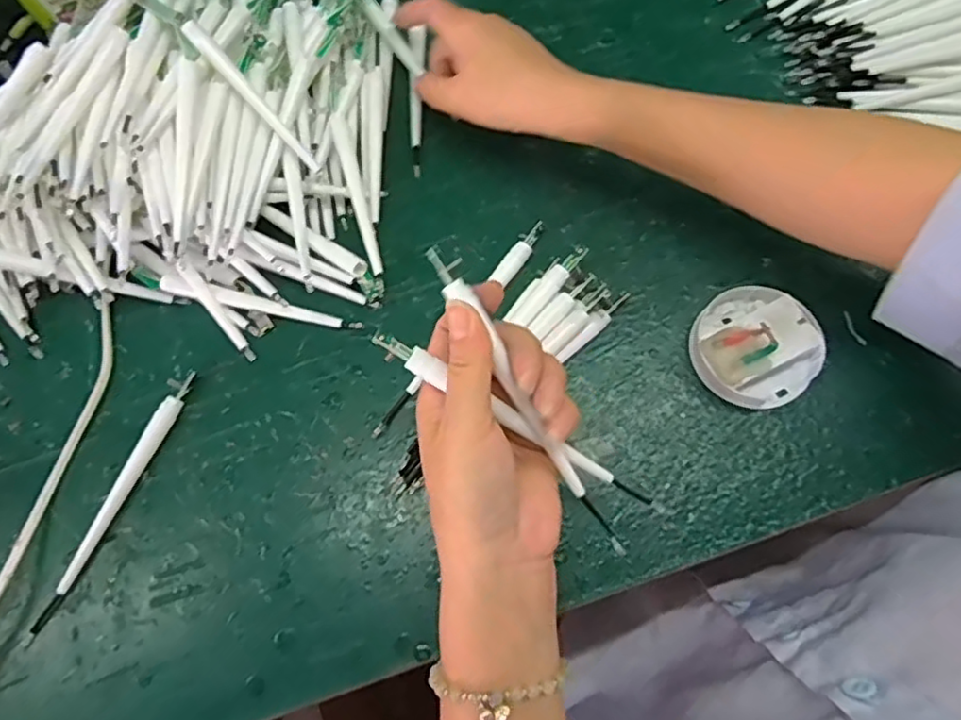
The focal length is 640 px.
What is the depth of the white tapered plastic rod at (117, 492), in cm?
35.9
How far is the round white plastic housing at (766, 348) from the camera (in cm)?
35.4
